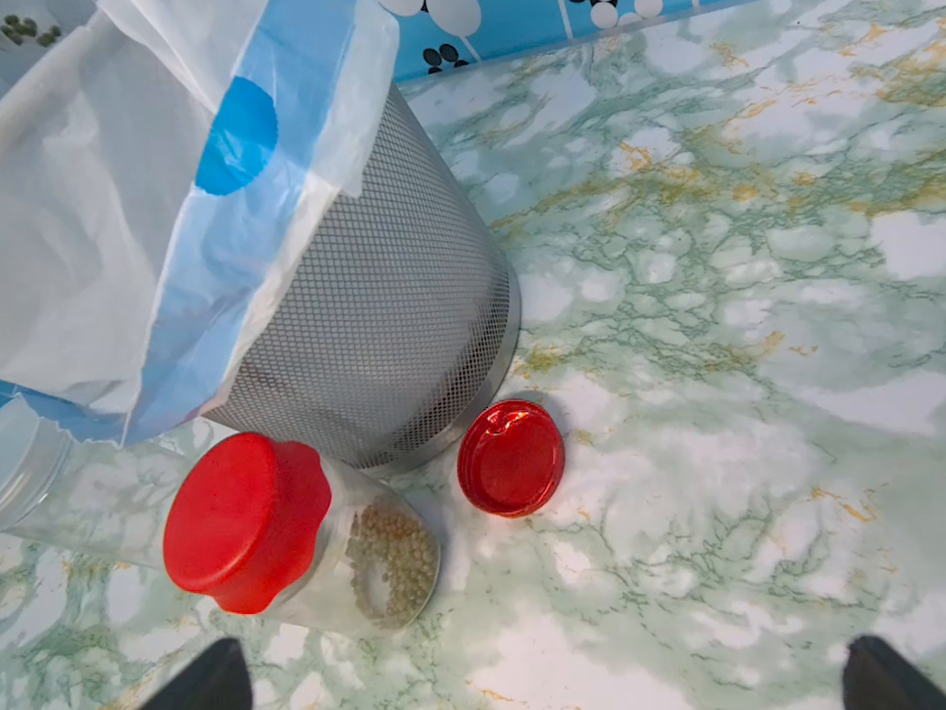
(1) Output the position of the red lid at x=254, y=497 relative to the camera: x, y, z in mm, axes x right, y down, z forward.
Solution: (-117, 69, 260)
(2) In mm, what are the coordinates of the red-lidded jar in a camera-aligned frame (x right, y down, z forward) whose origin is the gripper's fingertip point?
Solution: (-100, 38, 168)
